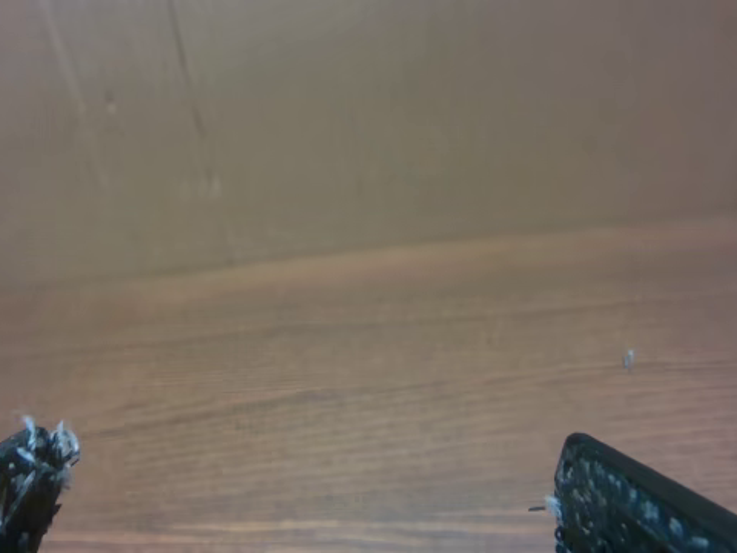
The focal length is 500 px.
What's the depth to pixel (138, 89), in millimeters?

about 539 mm

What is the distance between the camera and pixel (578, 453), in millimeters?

about 93 mm

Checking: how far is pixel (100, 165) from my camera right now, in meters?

about 0.577 m

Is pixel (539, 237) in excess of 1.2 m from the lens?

no

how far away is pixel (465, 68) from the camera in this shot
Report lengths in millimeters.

about 545 mm

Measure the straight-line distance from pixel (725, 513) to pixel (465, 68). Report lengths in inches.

about 21.4 in

